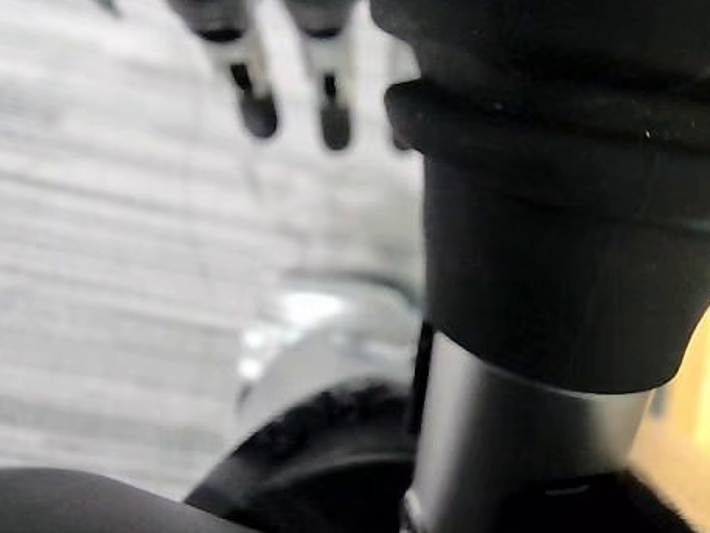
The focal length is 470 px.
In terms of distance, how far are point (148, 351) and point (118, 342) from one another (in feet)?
0.12

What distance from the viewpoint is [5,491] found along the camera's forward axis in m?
0.08

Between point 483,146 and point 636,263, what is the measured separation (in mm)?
27

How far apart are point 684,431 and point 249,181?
0.55m

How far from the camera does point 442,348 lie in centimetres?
8.8

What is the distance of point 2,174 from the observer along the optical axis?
0.58 meters

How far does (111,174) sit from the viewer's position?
1.947 ft

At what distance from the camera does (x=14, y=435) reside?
0.58 meters

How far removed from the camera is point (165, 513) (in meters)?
0.08

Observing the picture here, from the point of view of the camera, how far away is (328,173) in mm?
620

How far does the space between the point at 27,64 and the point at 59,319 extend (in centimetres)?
32.3

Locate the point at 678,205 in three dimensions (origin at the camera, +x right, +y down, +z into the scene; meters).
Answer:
(0.043, -0.008, 0.064)

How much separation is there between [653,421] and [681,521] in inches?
0.94

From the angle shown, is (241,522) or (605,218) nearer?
(605,218)

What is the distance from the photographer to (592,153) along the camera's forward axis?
6.2 cm

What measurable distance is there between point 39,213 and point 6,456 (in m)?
0.29

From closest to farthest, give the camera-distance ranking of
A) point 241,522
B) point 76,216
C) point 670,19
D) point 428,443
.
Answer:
1. point 670,19
2. point 428,443
3. point 241,522
4. point 76,216

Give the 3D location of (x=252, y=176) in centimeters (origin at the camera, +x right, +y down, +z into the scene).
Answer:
(-13.3, -11.8, 61.1)

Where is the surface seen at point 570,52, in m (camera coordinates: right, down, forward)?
(0.027, -0.027, 0.059)

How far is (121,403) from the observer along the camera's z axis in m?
0.59

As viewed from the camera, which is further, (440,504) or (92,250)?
(92,250)

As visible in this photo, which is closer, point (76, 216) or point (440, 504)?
point (440, 504)

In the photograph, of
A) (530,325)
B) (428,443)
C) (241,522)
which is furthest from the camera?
(241,522)
